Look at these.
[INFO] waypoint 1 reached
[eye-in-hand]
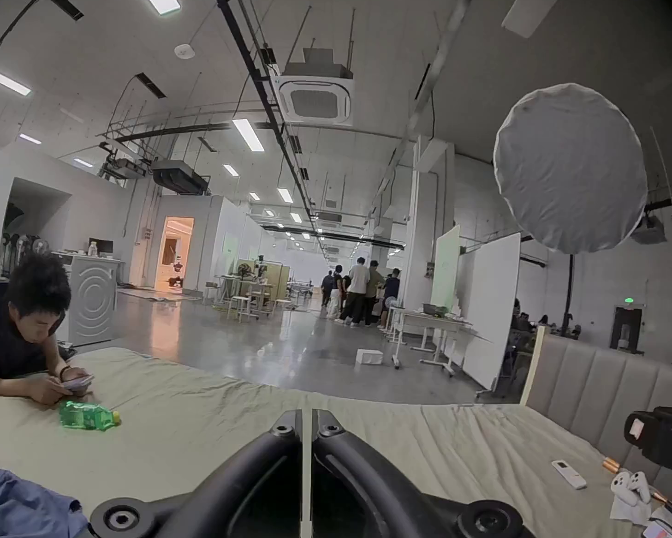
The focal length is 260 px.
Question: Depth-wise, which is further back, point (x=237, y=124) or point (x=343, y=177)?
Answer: Point (x=343, y=177) sits farther back.

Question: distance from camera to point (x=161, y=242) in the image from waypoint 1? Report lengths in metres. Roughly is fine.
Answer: Maybe 6.5 m.

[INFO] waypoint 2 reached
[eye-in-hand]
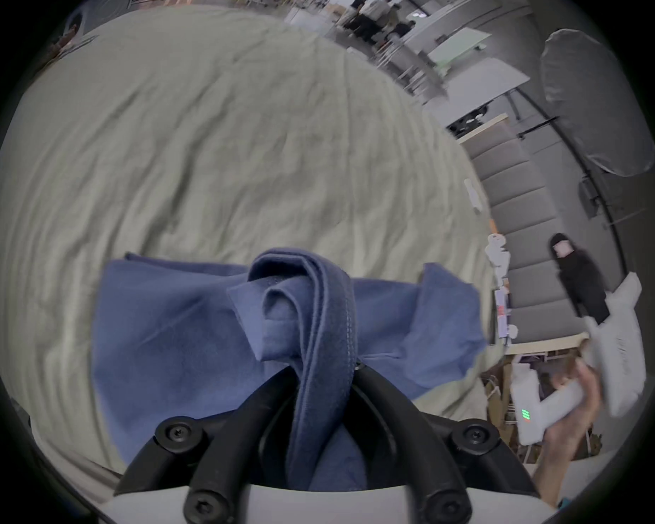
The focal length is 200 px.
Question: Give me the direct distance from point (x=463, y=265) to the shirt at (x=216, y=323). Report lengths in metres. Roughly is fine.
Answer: The distance is about 0.4 m.

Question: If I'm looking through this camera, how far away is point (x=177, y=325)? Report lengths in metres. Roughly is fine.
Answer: About 0.1 m.

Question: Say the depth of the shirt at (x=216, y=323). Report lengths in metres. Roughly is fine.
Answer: 0.1 m.

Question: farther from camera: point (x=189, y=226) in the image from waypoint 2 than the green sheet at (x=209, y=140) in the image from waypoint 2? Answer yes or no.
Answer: No

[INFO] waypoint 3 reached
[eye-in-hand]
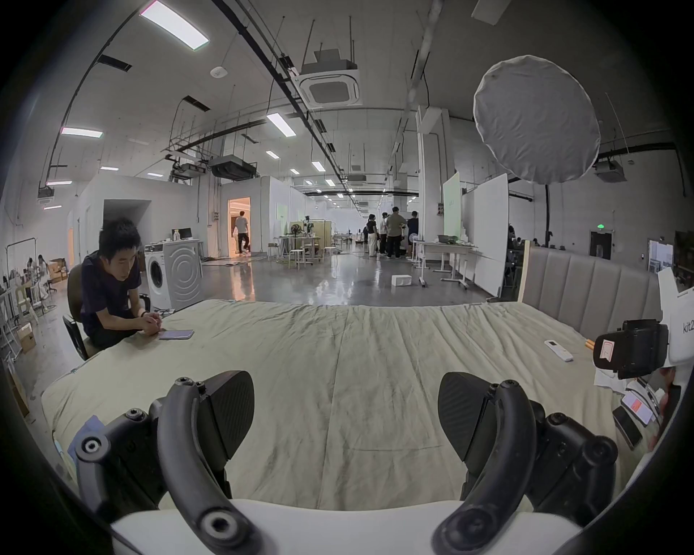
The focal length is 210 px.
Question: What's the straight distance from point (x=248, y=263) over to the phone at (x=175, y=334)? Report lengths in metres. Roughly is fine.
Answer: ~5.8 m

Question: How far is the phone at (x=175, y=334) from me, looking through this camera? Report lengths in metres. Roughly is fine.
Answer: About 0.6 m.

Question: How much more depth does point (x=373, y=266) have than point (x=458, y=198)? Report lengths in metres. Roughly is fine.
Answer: Around 1.8 m deeper.

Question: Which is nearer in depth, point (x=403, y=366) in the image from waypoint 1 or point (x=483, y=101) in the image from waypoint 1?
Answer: The nearer one is point (x=403, y=366) in the image from waypoint 1.

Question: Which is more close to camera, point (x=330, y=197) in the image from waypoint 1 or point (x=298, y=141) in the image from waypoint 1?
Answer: It looks like point (x=298, y=141) in the image from waypoint 1 is nearer.

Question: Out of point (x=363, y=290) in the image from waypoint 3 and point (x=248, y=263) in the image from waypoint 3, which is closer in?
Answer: The nearer one is point (x=363, y=290) in the image from waypoint 3.

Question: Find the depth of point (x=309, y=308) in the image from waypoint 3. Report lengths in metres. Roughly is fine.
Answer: Its depth is about 1.0 m.

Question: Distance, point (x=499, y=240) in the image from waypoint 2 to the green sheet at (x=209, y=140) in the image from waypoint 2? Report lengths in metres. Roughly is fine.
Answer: About 0.9 m apart.

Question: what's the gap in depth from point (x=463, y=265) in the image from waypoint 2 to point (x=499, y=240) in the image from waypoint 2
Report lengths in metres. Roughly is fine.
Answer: by 0.2 m

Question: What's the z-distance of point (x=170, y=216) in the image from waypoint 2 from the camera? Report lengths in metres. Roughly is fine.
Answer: It's 0.1 m away.

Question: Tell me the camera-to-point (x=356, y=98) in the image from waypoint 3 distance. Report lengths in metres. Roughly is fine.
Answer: Depth: 2.6 m.

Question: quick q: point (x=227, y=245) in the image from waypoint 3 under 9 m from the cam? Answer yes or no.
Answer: Yes

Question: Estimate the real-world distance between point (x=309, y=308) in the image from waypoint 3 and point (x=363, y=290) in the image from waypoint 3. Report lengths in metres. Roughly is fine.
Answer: It comes to 2.3 m.

